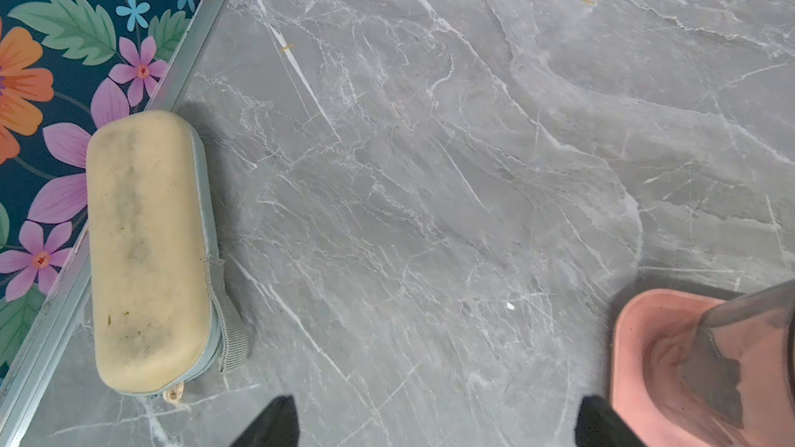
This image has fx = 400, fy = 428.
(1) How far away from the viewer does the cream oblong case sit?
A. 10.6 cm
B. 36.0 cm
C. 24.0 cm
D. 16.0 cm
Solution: C
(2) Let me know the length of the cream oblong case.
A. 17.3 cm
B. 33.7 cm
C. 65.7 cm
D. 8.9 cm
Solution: A
